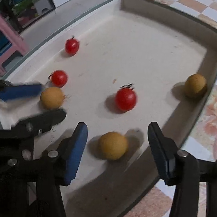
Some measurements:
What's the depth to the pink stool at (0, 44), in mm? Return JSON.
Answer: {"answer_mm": 985}
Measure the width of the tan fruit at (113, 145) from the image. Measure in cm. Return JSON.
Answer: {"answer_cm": 2.6}
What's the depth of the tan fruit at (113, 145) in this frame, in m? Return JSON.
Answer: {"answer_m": 0.110}
